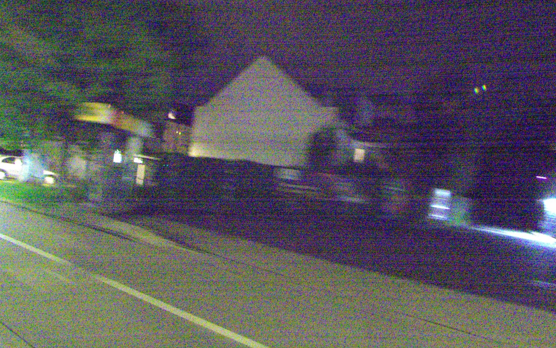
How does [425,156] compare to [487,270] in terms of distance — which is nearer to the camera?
[487,270]

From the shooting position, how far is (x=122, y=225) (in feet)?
23.5

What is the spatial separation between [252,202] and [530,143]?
108ft

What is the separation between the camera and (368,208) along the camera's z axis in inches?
557

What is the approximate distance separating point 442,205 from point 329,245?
33.3 feet

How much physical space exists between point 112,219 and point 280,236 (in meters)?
4.06

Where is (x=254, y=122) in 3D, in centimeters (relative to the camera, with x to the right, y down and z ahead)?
(-147, -302, 2068)

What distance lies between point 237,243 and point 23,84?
257 inches

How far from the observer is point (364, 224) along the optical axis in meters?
13.3

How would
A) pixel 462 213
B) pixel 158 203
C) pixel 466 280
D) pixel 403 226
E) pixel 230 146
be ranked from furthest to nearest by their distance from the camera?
pixel 462 213, pixel 230 146, pixel 403 226, pixel 158 203, pixel 466 280

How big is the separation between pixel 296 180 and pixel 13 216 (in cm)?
865

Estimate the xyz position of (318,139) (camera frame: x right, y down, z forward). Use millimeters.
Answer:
(2211, -1806, 18330)

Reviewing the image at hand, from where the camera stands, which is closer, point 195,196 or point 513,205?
point 195,196

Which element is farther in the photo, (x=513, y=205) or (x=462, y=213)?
(x=513, y=205)

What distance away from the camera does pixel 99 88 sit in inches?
325

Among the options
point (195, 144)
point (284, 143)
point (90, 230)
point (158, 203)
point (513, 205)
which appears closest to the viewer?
point (90, 230)

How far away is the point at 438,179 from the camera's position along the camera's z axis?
78.5ft

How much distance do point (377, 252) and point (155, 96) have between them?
23.2ft

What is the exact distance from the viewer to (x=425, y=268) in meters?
6.94

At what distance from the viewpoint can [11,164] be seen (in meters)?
18.6

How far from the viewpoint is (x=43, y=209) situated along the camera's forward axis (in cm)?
844

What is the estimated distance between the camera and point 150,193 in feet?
41.7

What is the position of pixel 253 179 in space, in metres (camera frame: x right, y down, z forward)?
(-0.94, 0.21, 12.87)
